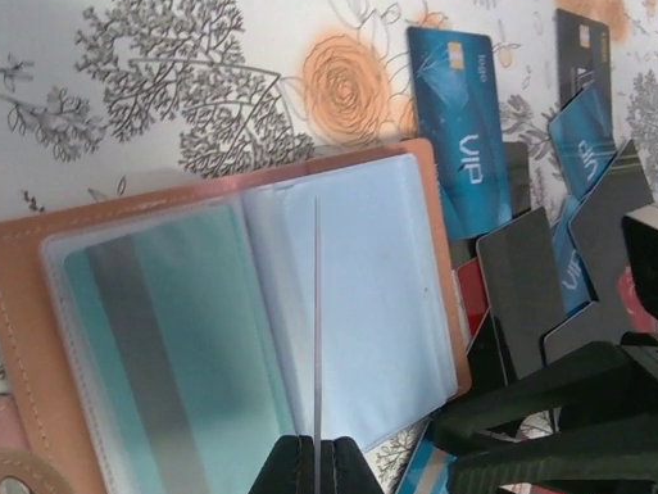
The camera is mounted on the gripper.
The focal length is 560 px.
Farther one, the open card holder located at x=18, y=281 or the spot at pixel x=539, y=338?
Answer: spot at pixel x=539, y=338
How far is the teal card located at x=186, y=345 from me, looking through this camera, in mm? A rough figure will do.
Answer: 149
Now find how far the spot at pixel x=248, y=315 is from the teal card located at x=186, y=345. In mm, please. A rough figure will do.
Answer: 21
